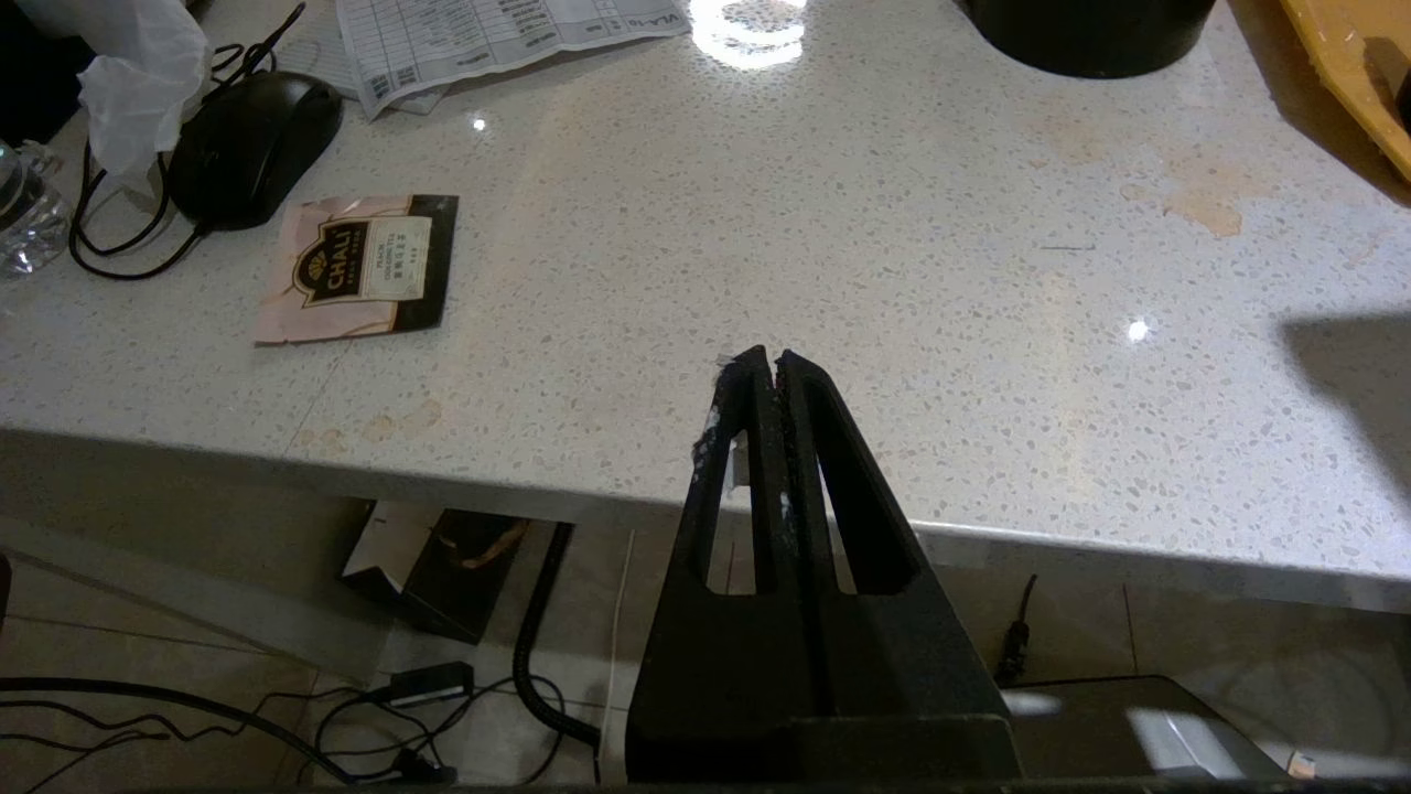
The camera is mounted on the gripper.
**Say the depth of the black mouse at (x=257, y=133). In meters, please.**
0.409 meters

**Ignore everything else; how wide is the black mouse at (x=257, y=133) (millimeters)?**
72 millimeters

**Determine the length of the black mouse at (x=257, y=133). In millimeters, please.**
110 millimeters

